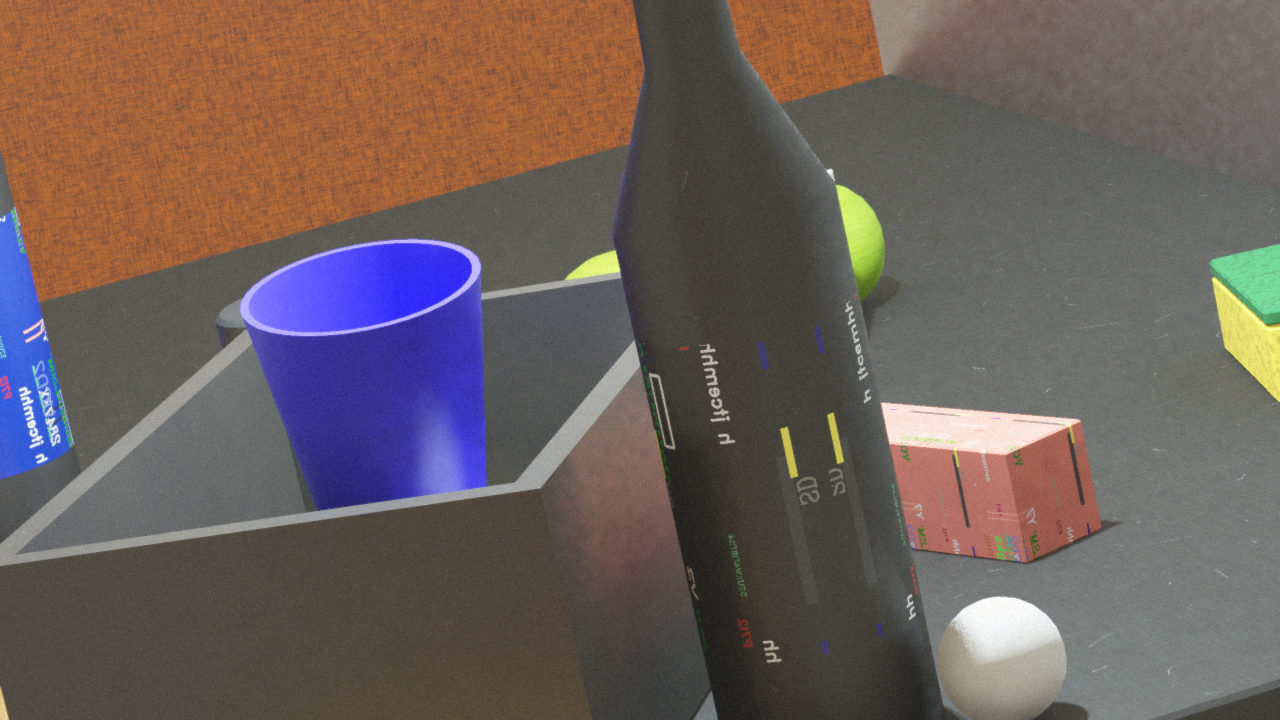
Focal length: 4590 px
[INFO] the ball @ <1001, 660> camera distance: 150 centimetres
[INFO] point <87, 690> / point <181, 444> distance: 18 centimetres
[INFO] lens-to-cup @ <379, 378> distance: 160 centimetres
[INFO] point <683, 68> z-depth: 149 centimetres
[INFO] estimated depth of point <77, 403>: 232 centimetres
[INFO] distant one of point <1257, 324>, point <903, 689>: point <1257, 324>
